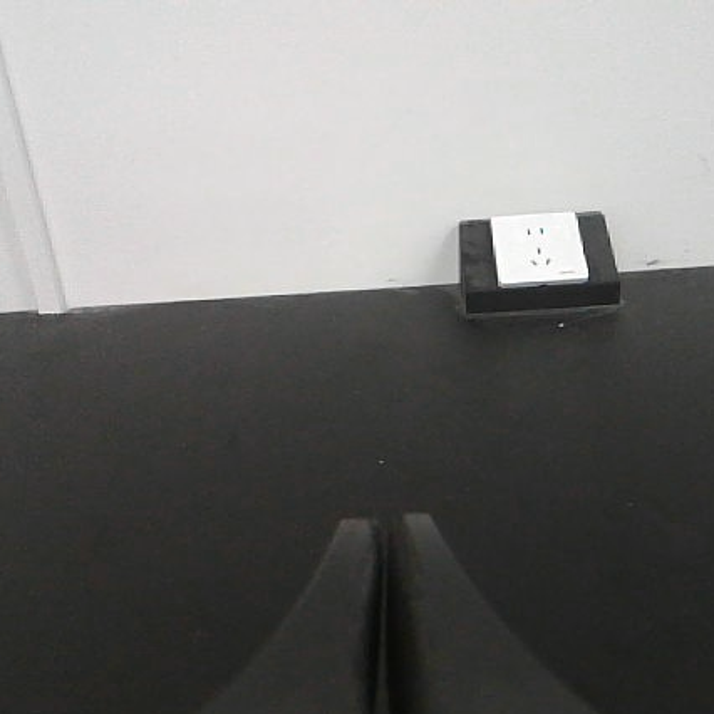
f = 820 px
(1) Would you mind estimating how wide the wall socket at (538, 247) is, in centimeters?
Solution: About 8.4 cm.
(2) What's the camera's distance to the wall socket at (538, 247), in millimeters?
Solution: About 801 mm.
